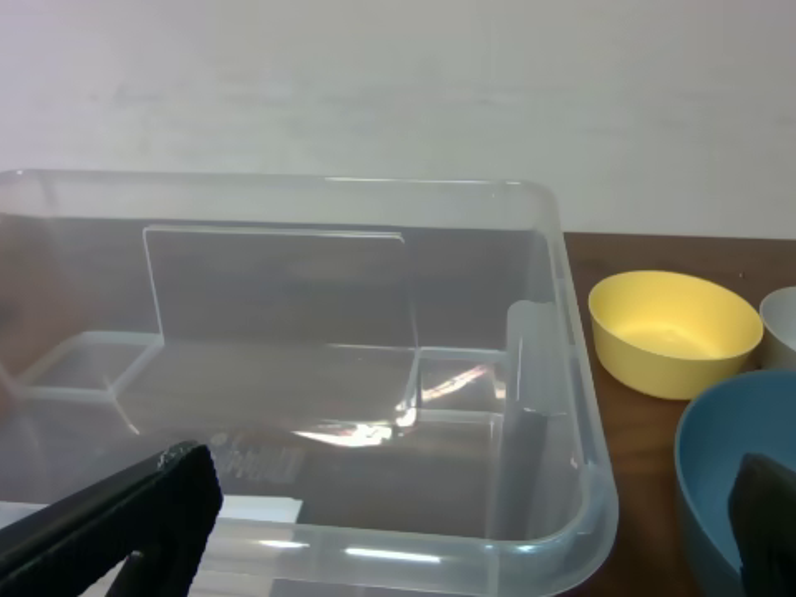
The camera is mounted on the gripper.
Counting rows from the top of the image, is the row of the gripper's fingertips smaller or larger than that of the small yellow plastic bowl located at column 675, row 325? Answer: larger
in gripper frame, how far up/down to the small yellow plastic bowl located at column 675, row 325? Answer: 13.5 cm down
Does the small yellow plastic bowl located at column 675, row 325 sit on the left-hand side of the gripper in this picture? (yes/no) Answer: no
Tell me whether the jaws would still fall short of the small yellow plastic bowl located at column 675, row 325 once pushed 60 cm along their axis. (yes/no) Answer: no
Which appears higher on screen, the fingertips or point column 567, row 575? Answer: the fingertips
